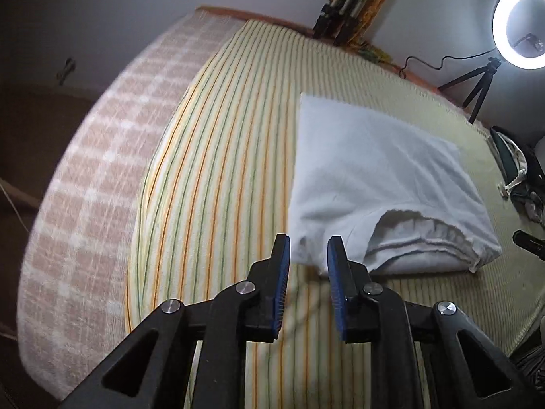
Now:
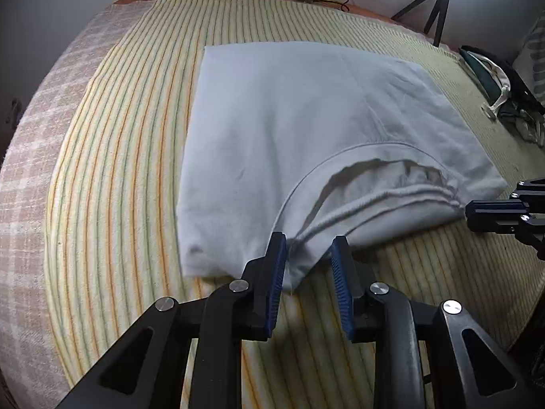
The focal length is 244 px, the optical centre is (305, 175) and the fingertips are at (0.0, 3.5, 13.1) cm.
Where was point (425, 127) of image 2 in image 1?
[453, 195]
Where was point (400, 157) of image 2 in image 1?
[432, 216]
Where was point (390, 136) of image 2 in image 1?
[427, 201]
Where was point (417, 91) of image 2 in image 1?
[451, 167]
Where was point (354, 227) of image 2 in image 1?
[397, 256]
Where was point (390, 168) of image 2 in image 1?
[424, 223]
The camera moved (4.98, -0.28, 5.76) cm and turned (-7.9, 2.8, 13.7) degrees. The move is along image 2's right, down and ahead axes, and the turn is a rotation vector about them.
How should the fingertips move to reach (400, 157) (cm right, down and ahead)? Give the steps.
Same point in image 1: (432, 216)
Lens distortion: too large to triangulate
Depth ~ 16.9 cm
Right of the camera ~ 7.0 cm
Down from the camera ~ -1.3 cm
From the fingertips = (right, down, depth) - fingertips = (7.0, -1.3, 16.9) - (0.0, 3.5, 13.1) = (7.0, -4.8, 3.8) cm
Would closing now pinch that exact spot? no
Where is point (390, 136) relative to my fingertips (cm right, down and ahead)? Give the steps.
Same point in image 1: (427, 201)
Lens distortion: too large to triangulate
Depth ~ 18.1 cm
Right of the camera ~ 6.7 cm
Down from the camera ~ -3.1 cm
From the fingertips = (right, down, depth) - fingertips = (6.7, -3.1, 18.1) - (0.0, 3.5, 13.1) = (6.7, -6.6, 5.0) cm
Would closing now pinch that exact spot? no
